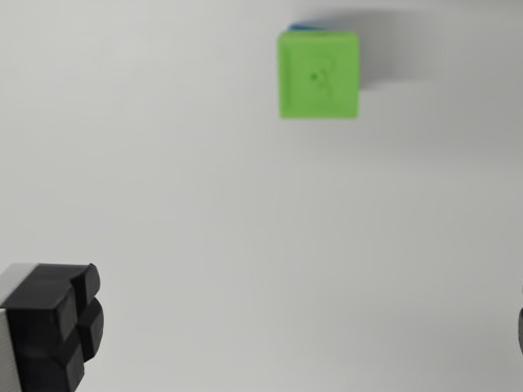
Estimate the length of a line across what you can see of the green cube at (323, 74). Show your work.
Physical size ≈ 5.3 cm
Edge pixels: (279, 74), (358, 74)
Size in pixels = 358 − 279 = 79 px
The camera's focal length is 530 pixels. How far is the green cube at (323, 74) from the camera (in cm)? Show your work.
Depth = focal length × physical size / size in pixels = 530 × 5.3 / 79 = 35.6 cm
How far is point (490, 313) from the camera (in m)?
0.529
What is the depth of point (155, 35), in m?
0.455
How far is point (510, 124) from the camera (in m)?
0.475
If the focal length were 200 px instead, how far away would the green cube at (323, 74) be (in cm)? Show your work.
Depth = focal length × physical size / size in pixels = 200 × 5.3 / 79 = 13.4 cm
